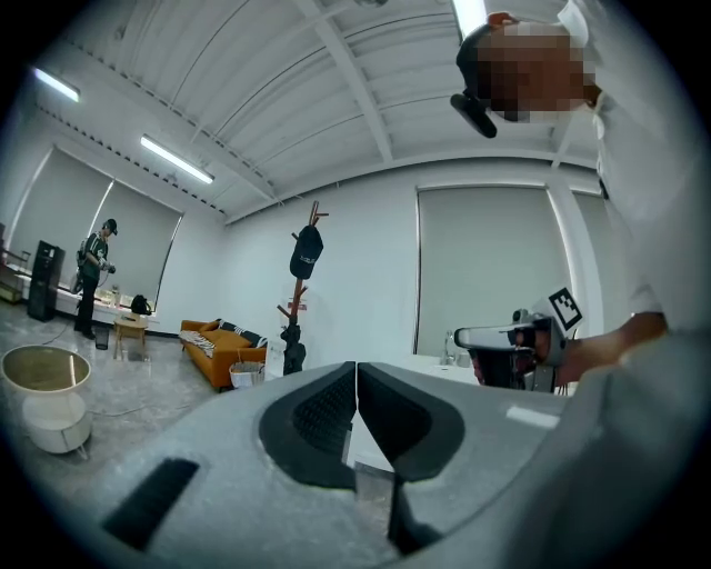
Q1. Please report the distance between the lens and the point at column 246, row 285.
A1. 244.3 centimeters, roughly.

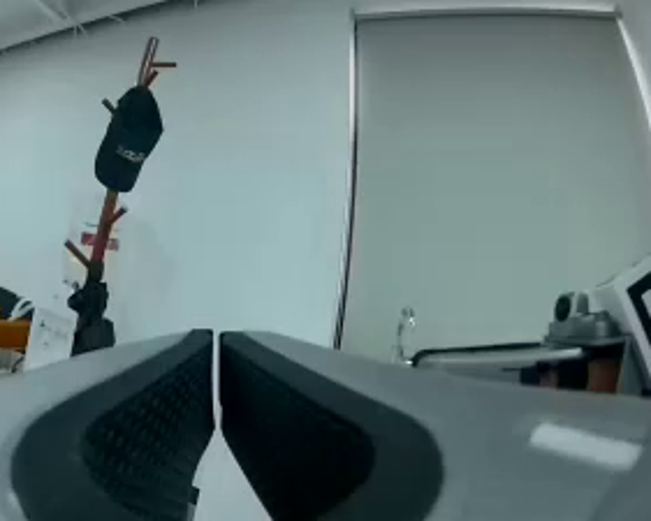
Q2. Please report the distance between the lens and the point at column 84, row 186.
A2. 171.5 centimeters, roughly.

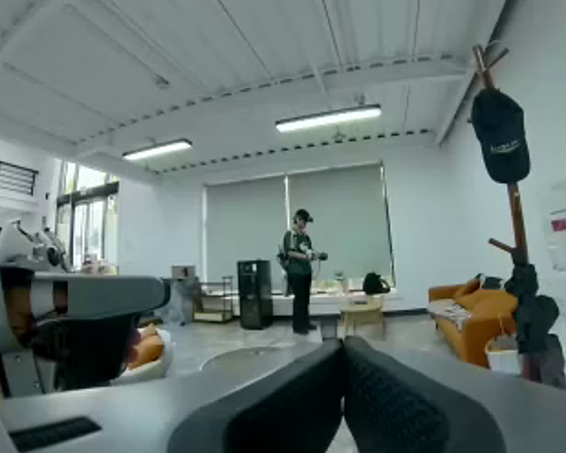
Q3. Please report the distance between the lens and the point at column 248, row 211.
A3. 508.0 centimeters, roughly.

